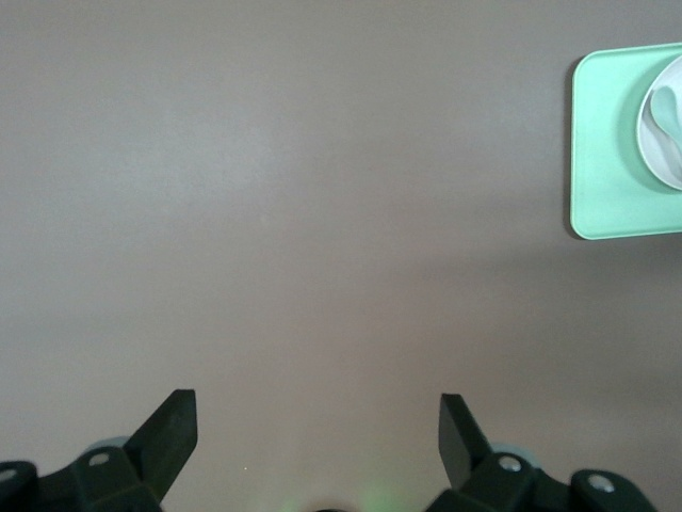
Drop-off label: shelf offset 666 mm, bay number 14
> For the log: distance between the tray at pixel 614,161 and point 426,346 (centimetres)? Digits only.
39.5
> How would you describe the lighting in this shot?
Soft and fairly dim
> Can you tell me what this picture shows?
A mint-green tray holding a white dish and a pale green spoon sits at the edge of a plain greyish surface, with two black gripper fingers at the bottom.
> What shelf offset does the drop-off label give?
The label gives a shelf offset of 666 mm.
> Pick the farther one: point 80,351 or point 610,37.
point 80,351
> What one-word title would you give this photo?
Tableware
